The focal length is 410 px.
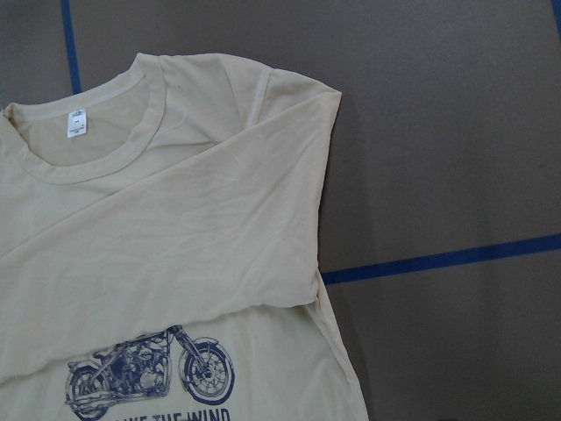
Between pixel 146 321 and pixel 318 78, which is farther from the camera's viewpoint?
pixel 146 321

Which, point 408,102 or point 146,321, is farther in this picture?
point 146,321

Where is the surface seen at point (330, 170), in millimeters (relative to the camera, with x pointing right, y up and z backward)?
(38, 30, -316)

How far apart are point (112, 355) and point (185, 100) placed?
0.772 feet

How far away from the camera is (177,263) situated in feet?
1.144

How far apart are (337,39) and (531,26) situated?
0.136 m

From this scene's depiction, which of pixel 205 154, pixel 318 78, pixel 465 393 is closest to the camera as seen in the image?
pixel 465 393

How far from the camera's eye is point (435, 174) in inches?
11.56

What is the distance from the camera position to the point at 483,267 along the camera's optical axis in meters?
0.282

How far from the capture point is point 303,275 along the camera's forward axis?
284mm

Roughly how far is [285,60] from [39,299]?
31.9 cm

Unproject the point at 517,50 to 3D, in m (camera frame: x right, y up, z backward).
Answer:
(0.164, 0.111, -0.281)

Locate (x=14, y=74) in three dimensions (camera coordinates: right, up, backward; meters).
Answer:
(-0.271, 0.137, -0.410)

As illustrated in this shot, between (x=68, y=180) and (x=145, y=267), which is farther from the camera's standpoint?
(x=68, y=180)

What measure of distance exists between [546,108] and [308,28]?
18.3cm

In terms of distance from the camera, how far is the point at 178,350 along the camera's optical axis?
344 mm

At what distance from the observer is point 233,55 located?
0.343 m

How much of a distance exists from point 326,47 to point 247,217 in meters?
0.149

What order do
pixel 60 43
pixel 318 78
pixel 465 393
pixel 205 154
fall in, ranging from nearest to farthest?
pixel 465 393 → pixel 318 78 → pixel 205 154 → pixel 60 43

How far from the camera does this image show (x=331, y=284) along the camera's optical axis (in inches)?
12.27

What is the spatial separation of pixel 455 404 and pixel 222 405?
0.178 meters

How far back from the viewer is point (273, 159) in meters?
0.325

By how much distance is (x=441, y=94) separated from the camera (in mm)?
295
